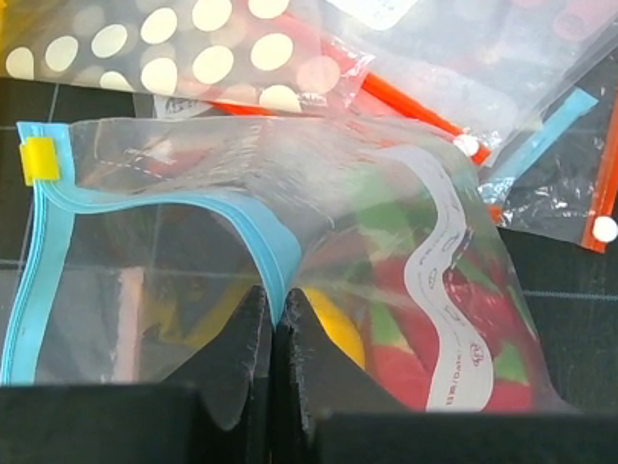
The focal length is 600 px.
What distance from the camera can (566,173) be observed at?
37.9cm

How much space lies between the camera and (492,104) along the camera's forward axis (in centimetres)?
39.0

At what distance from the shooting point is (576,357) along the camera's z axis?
35.6cm

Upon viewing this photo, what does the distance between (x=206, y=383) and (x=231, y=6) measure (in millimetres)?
376

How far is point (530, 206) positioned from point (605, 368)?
10.5 cm

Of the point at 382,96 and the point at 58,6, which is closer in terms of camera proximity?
the point at 382,96

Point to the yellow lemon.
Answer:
(333, 324)

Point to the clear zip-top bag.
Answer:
(406, 212)

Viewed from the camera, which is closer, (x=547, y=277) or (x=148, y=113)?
(x=547, y=277)

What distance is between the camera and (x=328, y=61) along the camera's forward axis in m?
0.395

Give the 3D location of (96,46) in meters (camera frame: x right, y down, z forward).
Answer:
(-0.157, -0.137, 0.436)

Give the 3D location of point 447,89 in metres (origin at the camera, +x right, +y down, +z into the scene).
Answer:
(0.091, -0.094, 0.398)

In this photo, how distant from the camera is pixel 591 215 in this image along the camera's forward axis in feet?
1.215

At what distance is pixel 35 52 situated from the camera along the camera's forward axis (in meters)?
0.454

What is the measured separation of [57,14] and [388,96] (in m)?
0.282

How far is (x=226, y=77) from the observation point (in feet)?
1.310

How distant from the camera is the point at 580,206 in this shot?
373 millimetres

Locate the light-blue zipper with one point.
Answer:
[165, 200]

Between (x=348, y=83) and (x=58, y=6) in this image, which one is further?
(x=58, y=6)

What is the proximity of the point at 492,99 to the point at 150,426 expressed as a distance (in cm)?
39.2
